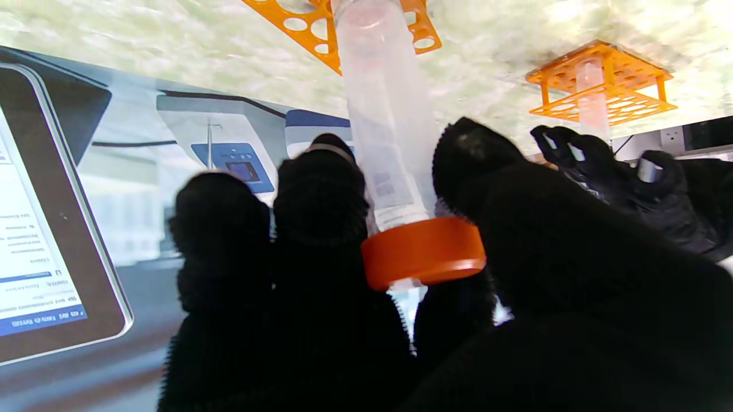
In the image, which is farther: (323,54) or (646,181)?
(323,54)

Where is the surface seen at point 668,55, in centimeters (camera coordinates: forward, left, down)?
(39.9, -39.7, -19.7)

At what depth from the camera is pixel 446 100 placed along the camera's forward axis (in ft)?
1.71

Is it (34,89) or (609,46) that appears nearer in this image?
(609,46)

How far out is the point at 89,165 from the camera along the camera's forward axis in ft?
1.43

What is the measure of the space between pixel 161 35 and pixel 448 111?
447 mm

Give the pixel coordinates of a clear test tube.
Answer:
[382, 126]

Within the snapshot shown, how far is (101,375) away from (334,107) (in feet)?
1.69

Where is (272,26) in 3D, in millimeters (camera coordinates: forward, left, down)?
(308, 91, -178)

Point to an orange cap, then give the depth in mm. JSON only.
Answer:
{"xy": [424, 251], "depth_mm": 88}

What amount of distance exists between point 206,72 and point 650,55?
22.48 inches

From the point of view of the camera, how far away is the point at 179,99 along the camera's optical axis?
0.53 m

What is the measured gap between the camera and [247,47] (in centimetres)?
34.1

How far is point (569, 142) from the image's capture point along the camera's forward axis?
20.5cm

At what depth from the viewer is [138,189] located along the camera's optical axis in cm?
47.4

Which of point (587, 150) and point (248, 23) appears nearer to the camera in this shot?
point (587, 150)

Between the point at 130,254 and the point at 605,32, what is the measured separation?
0.68 metres

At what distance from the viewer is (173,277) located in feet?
1.60

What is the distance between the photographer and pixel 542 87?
451 millimetres
